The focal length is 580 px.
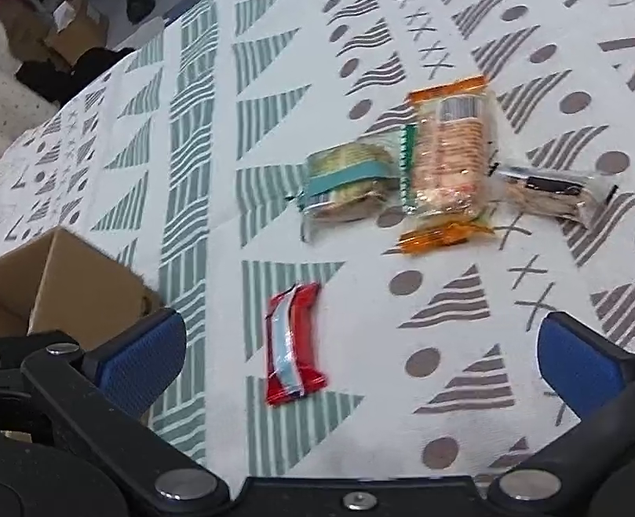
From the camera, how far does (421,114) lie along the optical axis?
32.4cm

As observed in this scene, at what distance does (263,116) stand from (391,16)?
0.417 feet

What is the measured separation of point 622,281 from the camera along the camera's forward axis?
0.750ft

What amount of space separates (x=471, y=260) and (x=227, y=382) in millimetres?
157

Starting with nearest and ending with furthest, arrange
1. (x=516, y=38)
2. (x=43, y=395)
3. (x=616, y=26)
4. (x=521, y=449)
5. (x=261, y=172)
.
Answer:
(x=43, y=395), (x=521, y=449), (x=616, y=26), (x=516, y=38), (x=261, y=172)

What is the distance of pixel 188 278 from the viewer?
0.41 metres

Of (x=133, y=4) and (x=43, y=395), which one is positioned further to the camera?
(x=133, y=4)

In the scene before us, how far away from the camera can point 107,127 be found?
2.053 feet

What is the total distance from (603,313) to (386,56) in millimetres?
248

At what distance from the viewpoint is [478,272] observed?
280 mm

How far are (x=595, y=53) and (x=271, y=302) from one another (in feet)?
0.78

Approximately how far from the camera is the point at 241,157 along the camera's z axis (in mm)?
437

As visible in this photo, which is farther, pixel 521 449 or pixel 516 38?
pixel 516 38

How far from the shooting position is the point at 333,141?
383mm

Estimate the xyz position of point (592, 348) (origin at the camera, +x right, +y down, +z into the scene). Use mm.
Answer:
(51, 18, 100)

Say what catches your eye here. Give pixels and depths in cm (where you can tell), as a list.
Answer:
- orange cracker pack (447, 160): 29.8 cm
- small clear-wrapped bar (552, 193)
- green-ended biscuit pack (349, 181): 33.4 cm
- brown cardboard box (61, 286): 33.4 cm
- red packet (294, 342): 30.8 cm

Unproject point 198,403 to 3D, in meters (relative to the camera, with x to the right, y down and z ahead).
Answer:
(-0.071, 0.088, 0.342)

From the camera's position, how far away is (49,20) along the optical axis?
2.23m
